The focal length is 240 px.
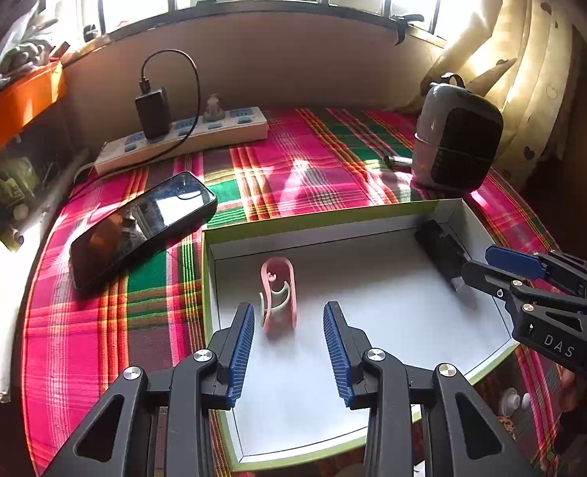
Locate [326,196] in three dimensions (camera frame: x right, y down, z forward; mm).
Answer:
(33, -43, 239)

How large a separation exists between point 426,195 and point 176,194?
27.8cm

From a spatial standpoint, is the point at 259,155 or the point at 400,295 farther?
the point at 259,155

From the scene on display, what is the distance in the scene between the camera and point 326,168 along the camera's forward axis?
27.4 centimetres

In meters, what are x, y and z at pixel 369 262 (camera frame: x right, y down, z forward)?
(0.061, 0.019, 0.188)

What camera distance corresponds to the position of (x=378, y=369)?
7.0 centimetres

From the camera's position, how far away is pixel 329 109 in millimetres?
420

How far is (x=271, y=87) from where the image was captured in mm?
395

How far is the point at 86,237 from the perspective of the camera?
17.8 cm

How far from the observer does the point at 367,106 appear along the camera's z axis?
0.46 metres

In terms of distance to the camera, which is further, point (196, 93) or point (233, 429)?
point (196, 93)

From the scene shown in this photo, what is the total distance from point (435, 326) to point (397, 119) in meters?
0.42

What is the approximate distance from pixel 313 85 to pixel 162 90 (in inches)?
11.35

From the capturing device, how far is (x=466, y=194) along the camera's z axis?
0.27m

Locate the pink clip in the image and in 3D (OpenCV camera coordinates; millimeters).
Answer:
(278, 291), at (-10, 34, 155)

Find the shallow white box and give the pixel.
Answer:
[209, 279]

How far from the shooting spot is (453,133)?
19.9cm

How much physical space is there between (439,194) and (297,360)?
25.4 centimetres

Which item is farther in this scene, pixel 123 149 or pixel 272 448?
pixel 123 149
